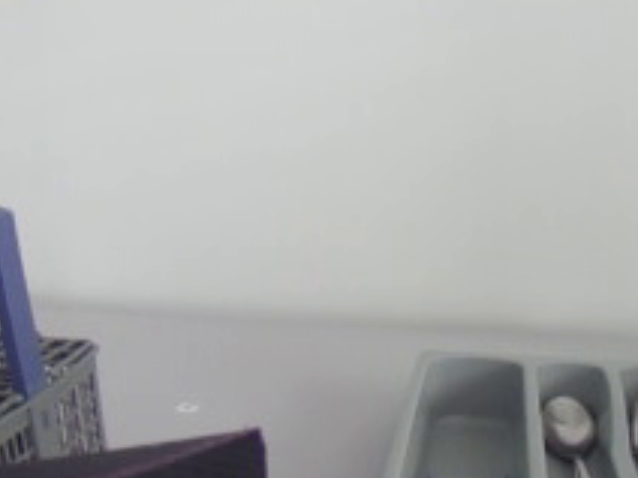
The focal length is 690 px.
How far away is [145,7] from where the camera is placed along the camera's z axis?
822 millimetres

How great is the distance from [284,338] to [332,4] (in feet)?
1.27

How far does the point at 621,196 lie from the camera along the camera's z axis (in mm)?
737

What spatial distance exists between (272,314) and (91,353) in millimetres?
496

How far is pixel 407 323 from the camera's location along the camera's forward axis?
32.24 inches

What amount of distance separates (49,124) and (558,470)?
0.76 m

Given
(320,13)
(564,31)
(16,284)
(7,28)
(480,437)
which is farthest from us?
(7,28)

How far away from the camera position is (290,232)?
0.83 meters

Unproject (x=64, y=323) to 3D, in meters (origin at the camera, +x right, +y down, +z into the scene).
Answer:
(-0.326, 0.100, 0.823)

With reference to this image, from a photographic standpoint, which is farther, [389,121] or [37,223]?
[37,223]

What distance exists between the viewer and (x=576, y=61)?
72.2 cm

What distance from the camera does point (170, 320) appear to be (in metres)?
0.84

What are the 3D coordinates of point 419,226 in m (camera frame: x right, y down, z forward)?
(0.118, -0.014, 0.796)

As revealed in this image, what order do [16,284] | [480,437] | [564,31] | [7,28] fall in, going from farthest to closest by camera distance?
[7,28] → [564,31] → [480,437] → [16,284]

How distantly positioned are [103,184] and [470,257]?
482mm

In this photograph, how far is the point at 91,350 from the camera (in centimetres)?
36.7

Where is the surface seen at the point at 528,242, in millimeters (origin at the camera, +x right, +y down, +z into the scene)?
(242, 3, 771)

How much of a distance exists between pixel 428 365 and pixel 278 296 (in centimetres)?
35.8

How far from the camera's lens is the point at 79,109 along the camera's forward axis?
34.05 inches

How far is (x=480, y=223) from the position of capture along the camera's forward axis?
2.559 feet

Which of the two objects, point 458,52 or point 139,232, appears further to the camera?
point 139,232

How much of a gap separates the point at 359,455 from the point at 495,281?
0.36 m

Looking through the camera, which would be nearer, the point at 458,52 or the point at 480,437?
the point at 480,437
